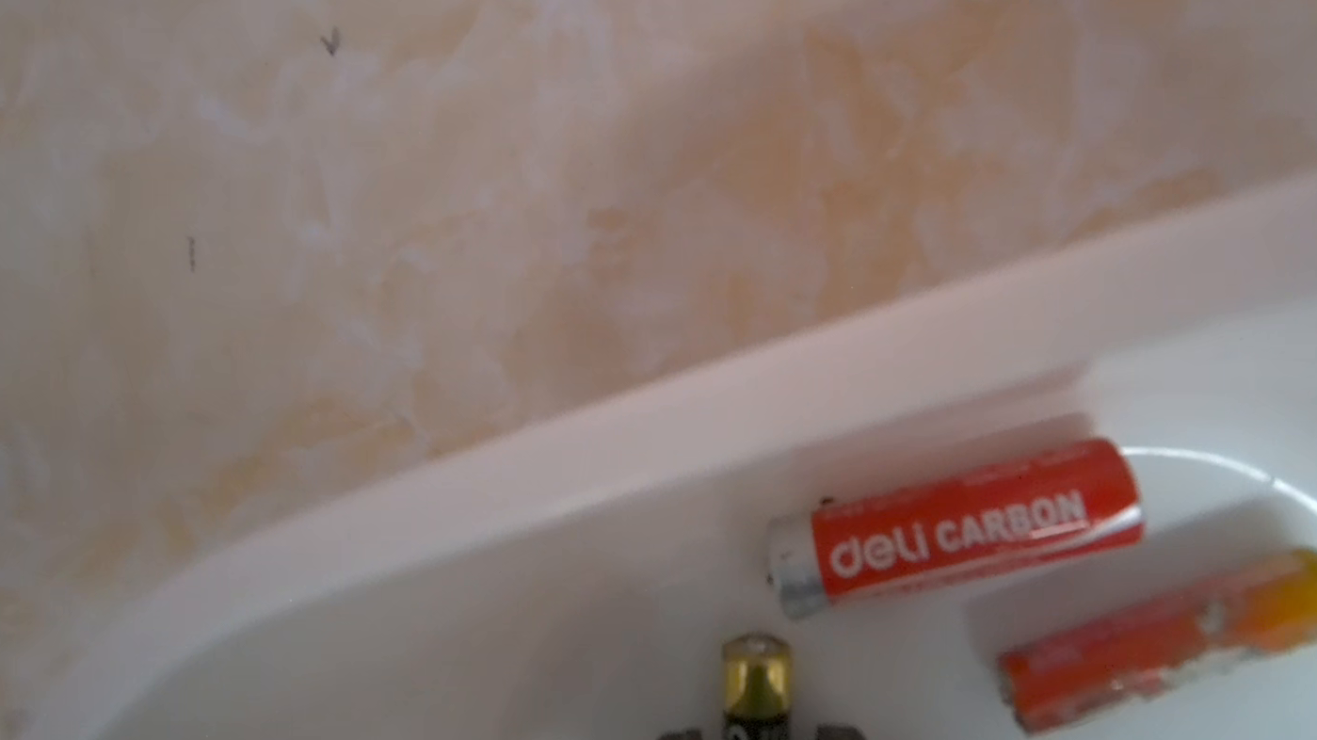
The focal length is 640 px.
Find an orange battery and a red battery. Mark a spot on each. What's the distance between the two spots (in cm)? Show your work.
Orange battery: pixel (1273, 606), depth ≈ 8.1 cm
Red battery: pixel (1028, 512), depth ≈ 8.3 cm
Offset in the image plane ≈ 3.2 cm
Depth offset = 8.3 - 8.1 = 0.2 cm
Total distance = √(offset in the image plane² + depth offset²) = √(3.2² + 0.2²) = 3.2 cm
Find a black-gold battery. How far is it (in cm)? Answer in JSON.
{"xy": [758, 657], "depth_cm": 9.3}
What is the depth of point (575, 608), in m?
0.11
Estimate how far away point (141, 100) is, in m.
0.13
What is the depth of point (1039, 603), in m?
0.09
